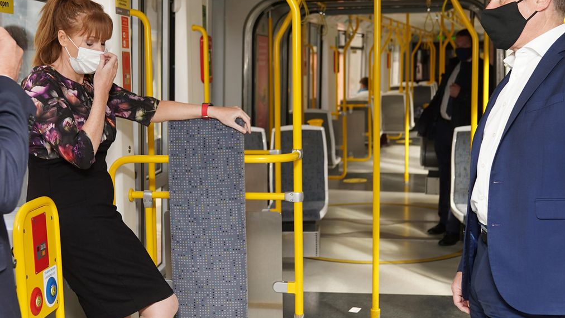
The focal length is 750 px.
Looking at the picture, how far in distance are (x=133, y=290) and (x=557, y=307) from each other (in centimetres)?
158

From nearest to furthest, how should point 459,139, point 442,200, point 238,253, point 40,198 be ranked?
point 40,198 → point 238,253 → point 459,139 → point 442,200

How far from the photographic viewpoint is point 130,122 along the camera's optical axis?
457cm

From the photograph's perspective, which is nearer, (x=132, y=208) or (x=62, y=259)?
(x=62, y=259)

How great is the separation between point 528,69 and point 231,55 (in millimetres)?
5885

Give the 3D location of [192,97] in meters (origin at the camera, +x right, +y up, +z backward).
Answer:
(-0.78, 0.53, -6.53)

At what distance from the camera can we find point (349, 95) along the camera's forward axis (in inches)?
879

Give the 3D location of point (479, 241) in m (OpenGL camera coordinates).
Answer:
(0.61, -0.26, -2.35)

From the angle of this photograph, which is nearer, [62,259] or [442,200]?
[62,259]

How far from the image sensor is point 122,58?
14.1 ft

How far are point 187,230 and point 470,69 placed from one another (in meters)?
4.14

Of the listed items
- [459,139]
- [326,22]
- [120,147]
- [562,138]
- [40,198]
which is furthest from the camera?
[326,22]

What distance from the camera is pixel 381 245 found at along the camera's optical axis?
23.7ft

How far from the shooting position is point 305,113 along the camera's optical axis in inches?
400

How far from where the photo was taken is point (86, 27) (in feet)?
9.05

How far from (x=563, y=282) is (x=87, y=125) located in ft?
5.49

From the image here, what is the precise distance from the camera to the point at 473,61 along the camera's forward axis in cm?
575

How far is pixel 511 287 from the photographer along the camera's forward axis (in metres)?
2.09

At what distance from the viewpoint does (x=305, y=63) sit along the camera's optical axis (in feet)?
44.1

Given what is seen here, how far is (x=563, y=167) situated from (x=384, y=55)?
21.4 meters

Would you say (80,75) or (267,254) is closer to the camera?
(80,75)

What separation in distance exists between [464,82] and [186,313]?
412 centimetres

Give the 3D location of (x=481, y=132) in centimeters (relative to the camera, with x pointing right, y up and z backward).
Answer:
(62, 8, -235)
